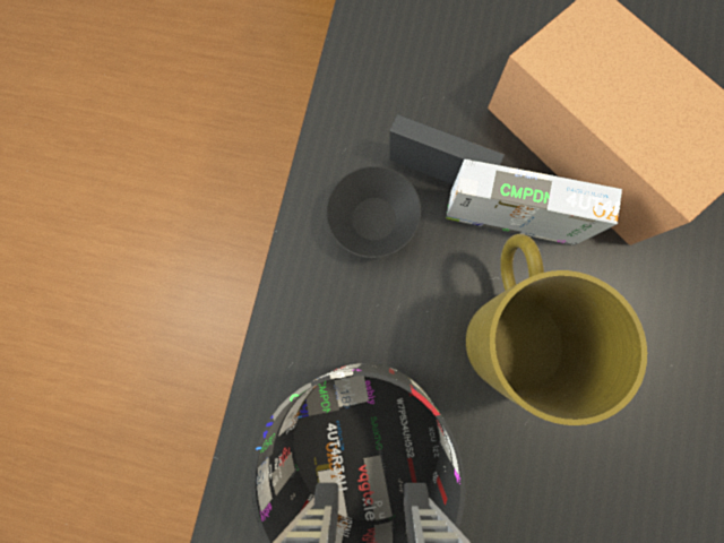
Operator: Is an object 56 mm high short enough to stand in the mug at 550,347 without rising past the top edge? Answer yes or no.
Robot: yes
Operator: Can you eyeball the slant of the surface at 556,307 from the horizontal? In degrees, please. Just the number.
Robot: 87
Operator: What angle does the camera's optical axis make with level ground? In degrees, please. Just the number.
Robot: 80
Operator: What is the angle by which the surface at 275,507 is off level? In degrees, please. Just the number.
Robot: 90
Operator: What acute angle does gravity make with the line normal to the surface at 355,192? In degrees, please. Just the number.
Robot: 49
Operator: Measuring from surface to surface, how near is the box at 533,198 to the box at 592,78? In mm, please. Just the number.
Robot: 14
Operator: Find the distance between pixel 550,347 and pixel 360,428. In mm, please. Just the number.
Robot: 179
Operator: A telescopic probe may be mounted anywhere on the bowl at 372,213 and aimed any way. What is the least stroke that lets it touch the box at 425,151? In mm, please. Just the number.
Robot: 20
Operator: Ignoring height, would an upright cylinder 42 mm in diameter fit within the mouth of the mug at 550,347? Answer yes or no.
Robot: yes
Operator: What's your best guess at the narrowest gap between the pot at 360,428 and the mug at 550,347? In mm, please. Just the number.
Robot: 42
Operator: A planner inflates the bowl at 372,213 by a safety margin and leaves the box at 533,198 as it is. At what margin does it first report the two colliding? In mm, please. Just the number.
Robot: 25
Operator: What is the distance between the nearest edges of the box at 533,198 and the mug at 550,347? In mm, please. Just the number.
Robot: 22
